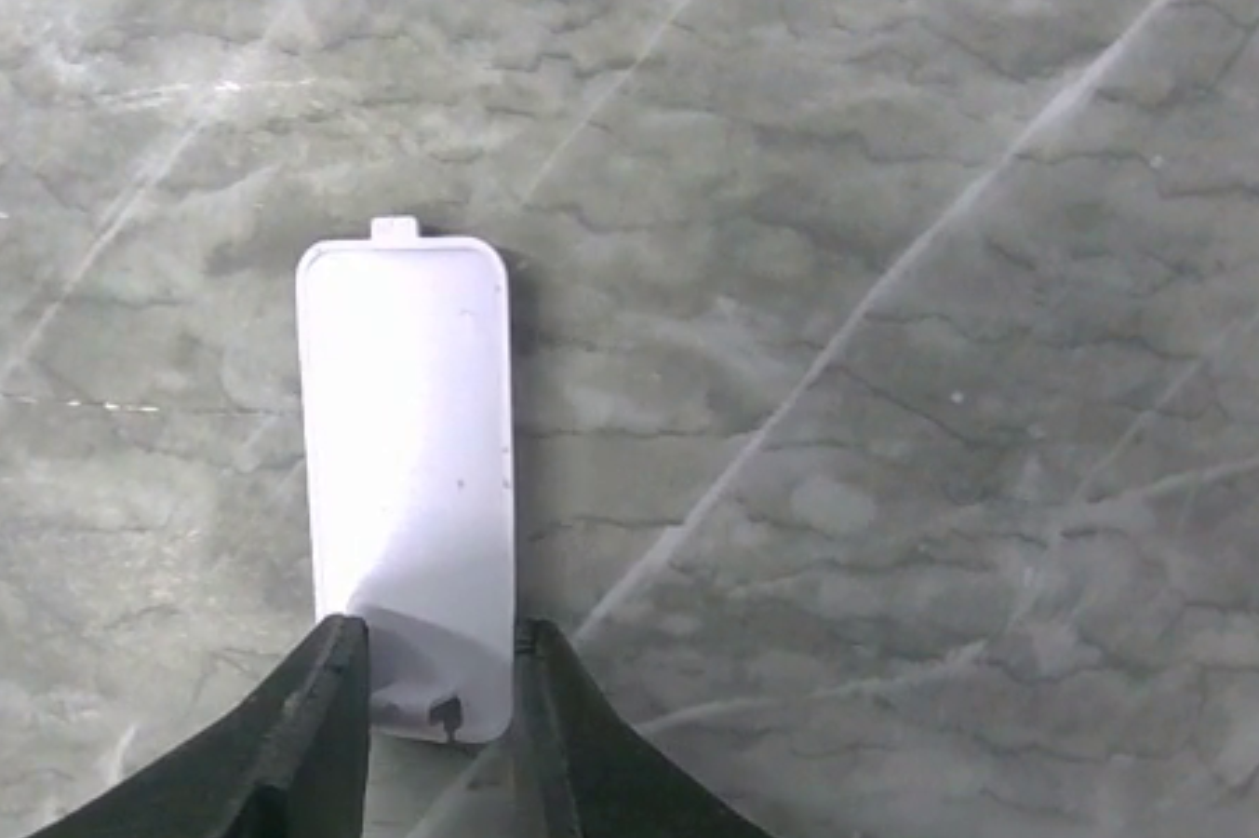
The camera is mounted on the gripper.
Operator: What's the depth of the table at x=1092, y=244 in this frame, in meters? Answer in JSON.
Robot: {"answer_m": 0.139}
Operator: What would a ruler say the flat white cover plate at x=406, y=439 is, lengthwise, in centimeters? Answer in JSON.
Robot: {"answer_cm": 6.4}
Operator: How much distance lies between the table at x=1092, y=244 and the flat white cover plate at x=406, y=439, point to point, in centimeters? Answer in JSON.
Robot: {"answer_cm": 8.3}
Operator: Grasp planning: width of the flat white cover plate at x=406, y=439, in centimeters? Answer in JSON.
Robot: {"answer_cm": 2.5}
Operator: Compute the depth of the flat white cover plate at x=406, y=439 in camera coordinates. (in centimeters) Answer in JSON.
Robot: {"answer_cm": 14.5}
